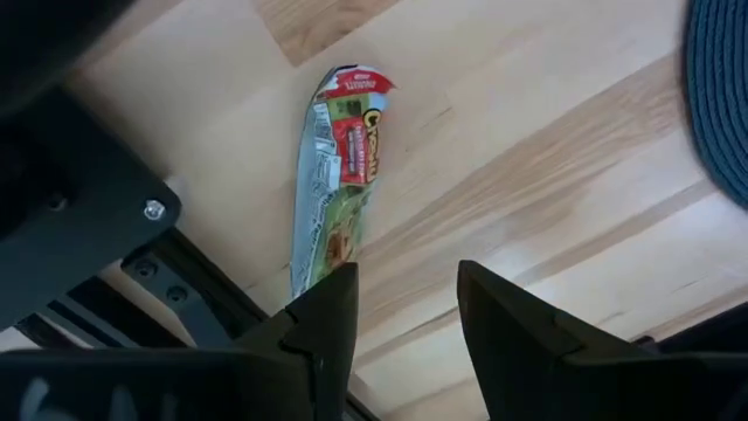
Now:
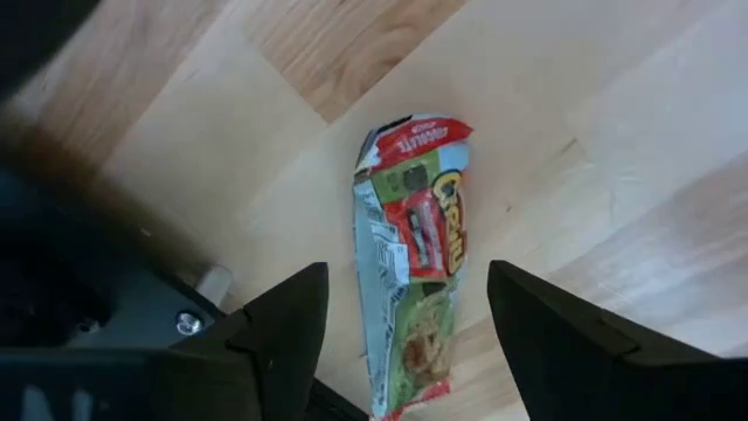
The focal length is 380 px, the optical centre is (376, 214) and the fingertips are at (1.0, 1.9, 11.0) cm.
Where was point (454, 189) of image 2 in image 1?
[375, 122]
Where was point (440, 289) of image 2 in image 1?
[359, 192]
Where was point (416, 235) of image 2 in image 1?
[350, 147]
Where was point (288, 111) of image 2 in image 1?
[262, 52]
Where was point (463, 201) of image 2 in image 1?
[379, 135]
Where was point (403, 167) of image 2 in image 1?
[347, 99]
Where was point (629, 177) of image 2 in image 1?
[480, 136]
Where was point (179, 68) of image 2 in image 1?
[185, 2]
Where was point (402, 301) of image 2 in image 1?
[331, 202]
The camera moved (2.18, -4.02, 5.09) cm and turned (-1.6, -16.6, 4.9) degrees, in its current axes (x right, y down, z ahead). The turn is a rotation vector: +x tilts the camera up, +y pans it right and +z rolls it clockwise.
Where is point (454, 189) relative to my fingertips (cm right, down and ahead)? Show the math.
Same point in image 1: (375, 122)
Lens distortion: small
With the camera's turn undone = (375, 122) rotated by (1.6, 16.6, -4.9) degrees = (480, 102)
Parallax in y = 102 - 189 = -87 px
Pixels from centre = 102 - 214 = -112 px
Depth = (focal length * move down - pixels from centre * move ahead) / parallax = (380 * (-4.02) - (-112) * 5.09) / (-87) = (-1527.6 - (-570.08)) / (-87) = -957.52 / (-87) = 11.0 cm
Right of the camera = (x - centre x) * depth / focal length = (454 - 376) * 11.0 / 380 = 2.3 cm
Down from the camera = (y - centre y) * depth / focal length = (189 - 214) * 11.0 / 380 = -0.7 cm
Offset = (right, down, depth) - fingertips = (2.3, -0.7, 11.0) - (1.0, 1.9, 11.0) = (1.3, -2.6, 0.0) cm
Between the fingers? no
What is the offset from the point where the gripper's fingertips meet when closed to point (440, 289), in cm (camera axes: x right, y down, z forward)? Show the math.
Same point in image 1: (359, 192)
Lens distortion: small
With the camera's turn undone = (359, 192) rotated by (1.6, 16.6, -4.9) degrees = (469, 177)
Parallax in y = 177 - 289 = -112 px
Pixels from centre = 177 - 214 = -37 px
Depth = (focal length * move down - pixels from centre * move ahead) / parallax = (380 * (-4.02) - (-37) * 5.09) / (-112) = (-1527.6 - (-188.33)) / (-112) = -1339.27 / (-112) = 12.0 cm
Right of the camera = (x - centre x) * depth / focal length = (440 - 376) * 12.0 / 380 = 2.0 cm
Down from the camera = (y - centre y) * depth / focal length = (289 - 214) * 12.0 / 380 = 2.4 cm
Offset = (right, down, depth) - fingertips = (2.0, 2.4, 12.0) - (1.0, 1.9, 11.0) = (1.0, 0.5, 1.0) cm
Between the fingers? maybe
